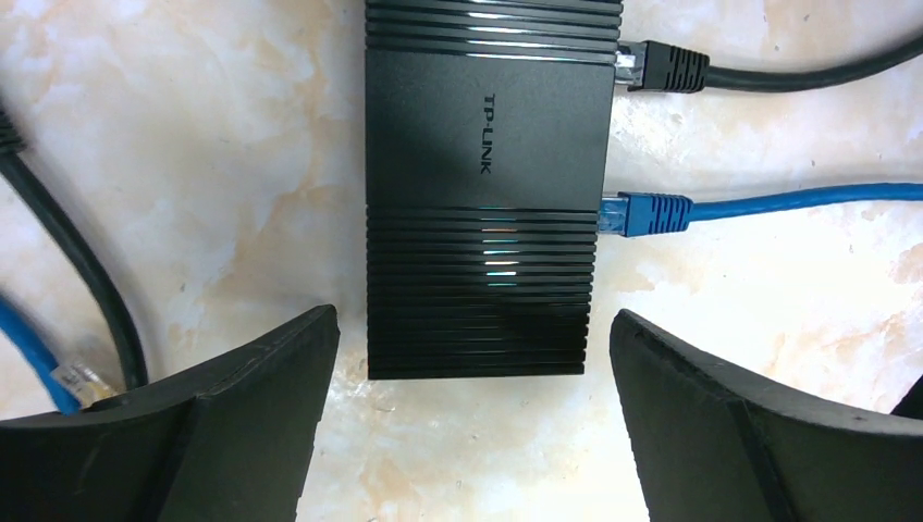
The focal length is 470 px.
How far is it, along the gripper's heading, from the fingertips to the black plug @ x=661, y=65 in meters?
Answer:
0.048
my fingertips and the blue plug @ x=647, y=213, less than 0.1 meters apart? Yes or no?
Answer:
Yes
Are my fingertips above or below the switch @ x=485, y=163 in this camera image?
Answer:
Below
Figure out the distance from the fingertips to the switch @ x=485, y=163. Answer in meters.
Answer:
0.052
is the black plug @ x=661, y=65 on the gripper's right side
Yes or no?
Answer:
Yes
